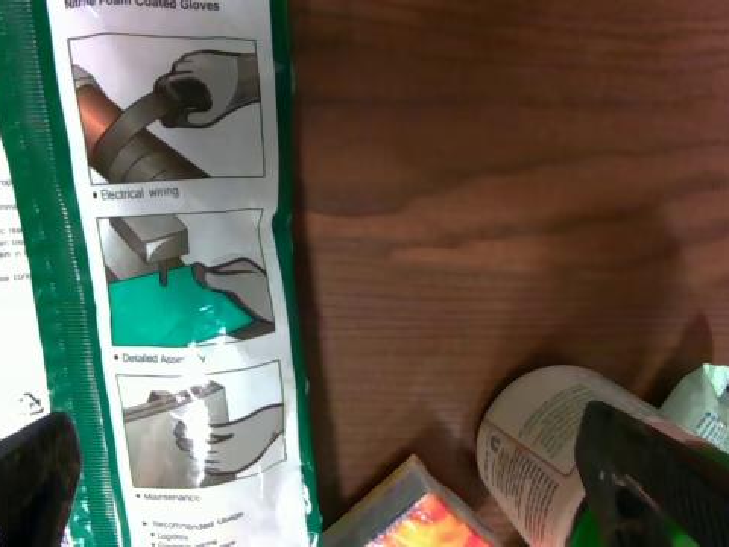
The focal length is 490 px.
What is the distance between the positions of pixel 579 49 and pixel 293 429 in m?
0.167

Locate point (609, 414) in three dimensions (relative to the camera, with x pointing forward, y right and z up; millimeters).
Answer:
(91, 43, -25)

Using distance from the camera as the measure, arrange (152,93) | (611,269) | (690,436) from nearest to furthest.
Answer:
(152,93) → (690,436) → (611,269)

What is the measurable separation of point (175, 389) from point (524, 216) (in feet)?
0.457

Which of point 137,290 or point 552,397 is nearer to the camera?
point 137,290

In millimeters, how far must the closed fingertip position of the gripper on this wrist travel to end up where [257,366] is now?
57

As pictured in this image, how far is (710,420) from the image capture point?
0.693 feet

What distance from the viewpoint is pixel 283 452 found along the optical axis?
0.161 meters

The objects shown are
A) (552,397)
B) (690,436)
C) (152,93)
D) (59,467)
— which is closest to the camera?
(59,467)

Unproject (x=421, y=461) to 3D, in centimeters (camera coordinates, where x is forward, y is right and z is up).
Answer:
(20.6, 2.3, -7.7)

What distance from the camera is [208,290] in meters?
0.138

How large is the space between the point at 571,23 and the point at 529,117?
0.035 metres

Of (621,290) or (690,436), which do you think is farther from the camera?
(621,290)

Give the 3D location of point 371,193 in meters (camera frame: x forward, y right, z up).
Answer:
(0.176, 0.002, 0.028)

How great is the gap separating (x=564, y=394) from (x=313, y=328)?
9.5 centimetres

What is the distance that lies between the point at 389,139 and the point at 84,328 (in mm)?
117

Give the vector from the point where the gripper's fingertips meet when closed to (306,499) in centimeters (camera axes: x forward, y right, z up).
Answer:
(7.4, -1.1, -4.3)

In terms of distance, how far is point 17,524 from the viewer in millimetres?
76

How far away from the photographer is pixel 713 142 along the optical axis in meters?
0.207

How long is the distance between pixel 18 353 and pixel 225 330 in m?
0.066

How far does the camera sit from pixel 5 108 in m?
0.126

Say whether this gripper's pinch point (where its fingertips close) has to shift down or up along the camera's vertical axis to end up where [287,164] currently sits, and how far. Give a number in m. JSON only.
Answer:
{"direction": "up", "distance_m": 0.066}

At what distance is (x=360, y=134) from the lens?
0.170m

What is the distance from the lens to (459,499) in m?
0.216

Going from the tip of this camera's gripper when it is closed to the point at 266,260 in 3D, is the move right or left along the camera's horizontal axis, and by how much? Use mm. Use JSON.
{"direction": "left", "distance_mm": 20}

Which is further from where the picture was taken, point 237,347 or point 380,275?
point 380,275

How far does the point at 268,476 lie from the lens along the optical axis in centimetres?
16.0
